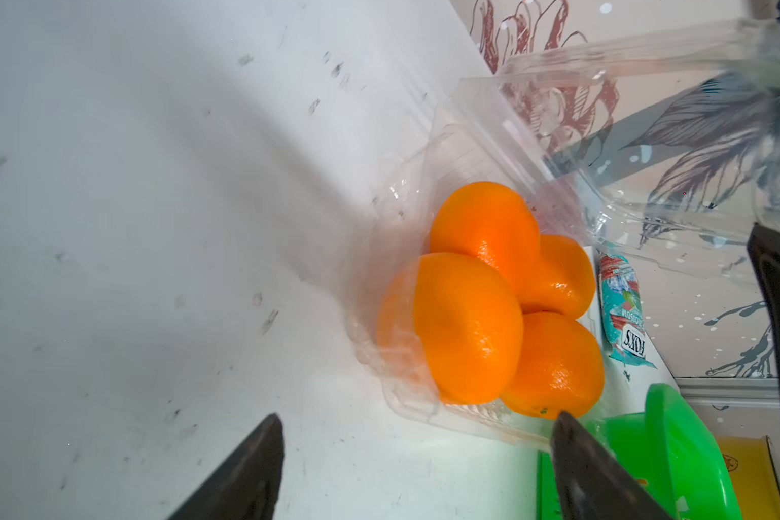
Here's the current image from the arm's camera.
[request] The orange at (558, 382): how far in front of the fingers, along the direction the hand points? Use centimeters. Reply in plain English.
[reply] Ignoring sideways offset, the orange at (558, 382) is ahead of the fingertips along the approach axis by 7.7 cm.
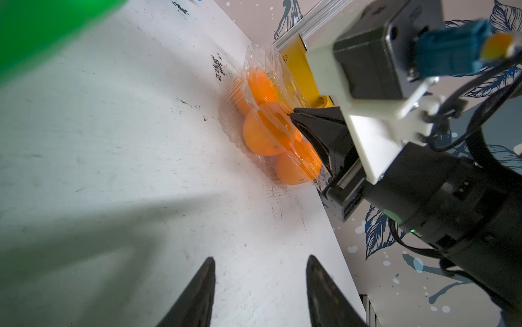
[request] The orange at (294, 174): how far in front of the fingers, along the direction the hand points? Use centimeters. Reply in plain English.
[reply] Ignoring sideways offset, the orange at (294, 174) is ahead of the fingertips along the approach axis by 17.1 cm.
